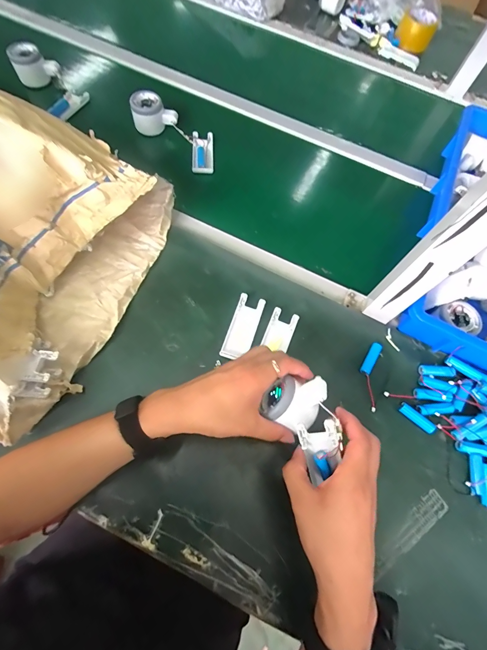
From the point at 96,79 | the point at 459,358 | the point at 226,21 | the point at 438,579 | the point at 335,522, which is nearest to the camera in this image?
the point at 335,522

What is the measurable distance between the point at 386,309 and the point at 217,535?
36.8 centimetres

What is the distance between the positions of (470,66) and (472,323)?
2.348 feet

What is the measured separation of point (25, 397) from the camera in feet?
1.269

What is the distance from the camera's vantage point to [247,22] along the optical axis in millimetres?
844

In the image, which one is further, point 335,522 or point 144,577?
point 144,577

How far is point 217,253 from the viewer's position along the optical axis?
1.692ft

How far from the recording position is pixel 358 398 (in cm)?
44.5

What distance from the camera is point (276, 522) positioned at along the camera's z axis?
14.64 inches

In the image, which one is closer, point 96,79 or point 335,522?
point 335,522

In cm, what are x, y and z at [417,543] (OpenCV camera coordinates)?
(21.4, 27.0, 38.4)

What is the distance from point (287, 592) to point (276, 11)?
49.20 inches

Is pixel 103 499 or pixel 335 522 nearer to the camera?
pixel 335 522

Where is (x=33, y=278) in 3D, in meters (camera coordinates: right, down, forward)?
(-0.299, -0.066, 0.443)

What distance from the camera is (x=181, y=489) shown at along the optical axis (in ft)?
1.261

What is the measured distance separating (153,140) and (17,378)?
21.40 inches

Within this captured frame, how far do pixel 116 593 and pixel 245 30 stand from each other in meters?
1.280

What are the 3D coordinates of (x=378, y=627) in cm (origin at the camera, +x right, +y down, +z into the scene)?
(12.4, 27.8, 28.6)

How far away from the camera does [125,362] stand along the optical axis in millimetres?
444

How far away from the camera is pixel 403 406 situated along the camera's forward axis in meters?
0.437

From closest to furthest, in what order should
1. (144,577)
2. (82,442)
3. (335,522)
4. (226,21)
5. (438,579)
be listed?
1. (335,522)
2. (82,442)
3. (438,579)
4. (144,577)
5. (226,21)

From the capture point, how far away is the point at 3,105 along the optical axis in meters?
0.371

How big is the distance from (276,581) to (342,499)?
0.512 ft
